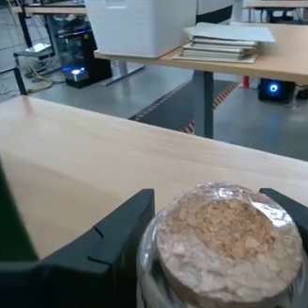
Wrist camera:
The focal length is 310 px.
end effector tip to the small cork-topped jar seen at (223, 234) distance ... 38 mm.
